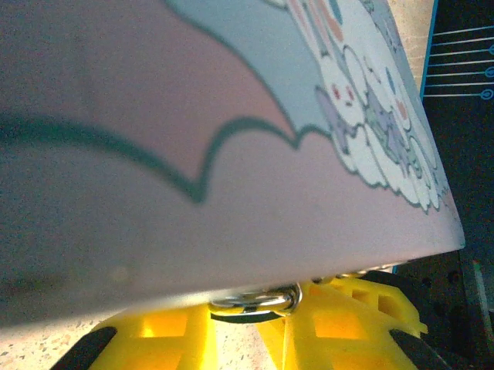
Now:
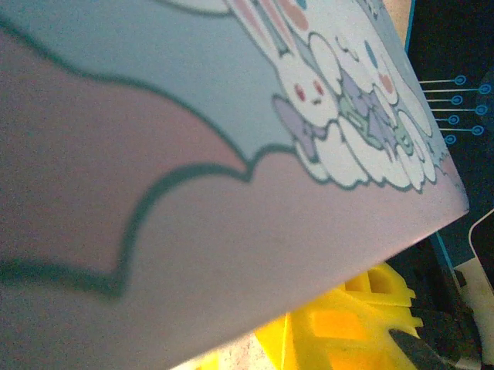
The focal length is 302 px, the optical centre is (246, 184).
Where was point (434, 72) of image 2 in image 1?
[469, 19]
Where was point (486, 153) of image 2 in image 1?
out of view
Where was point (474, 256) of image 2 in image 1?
out of view
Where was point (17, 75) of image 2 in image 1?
out of view
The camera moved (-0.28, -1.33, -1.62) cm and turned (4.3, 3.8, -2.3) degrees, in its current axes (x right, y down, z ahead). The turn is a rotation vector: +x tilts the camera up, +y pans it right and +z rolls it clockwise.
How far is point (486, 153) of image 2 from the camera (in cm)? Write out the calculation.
Same point in image 1: out of view, so can't triangulate
Estimated depth ≈ 53.0 cm
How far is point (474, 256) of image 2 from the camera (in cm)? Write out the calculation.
Same point in image 1: out of view, so can't triangulate
Estimated depth ≈ 13.6 cm
